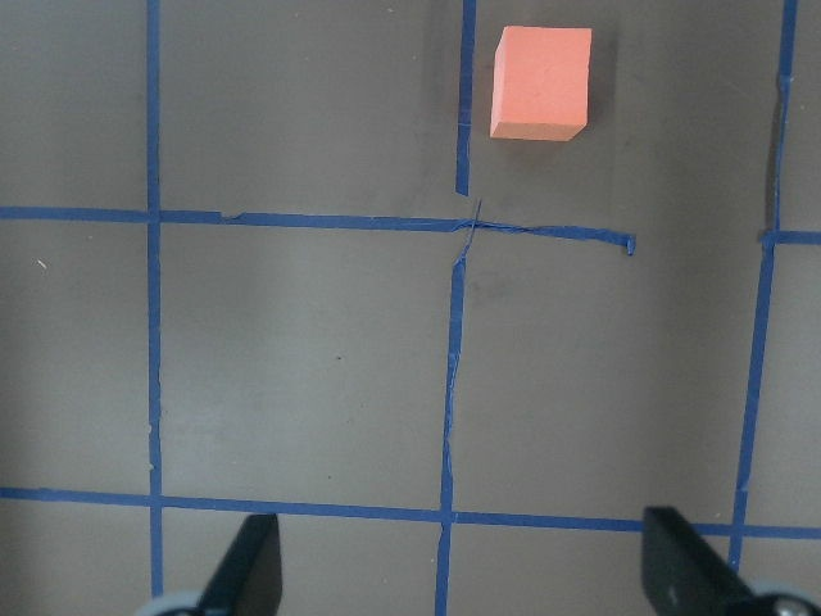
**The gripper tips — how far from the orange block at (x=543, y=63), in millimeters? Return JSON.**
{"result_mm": 329}

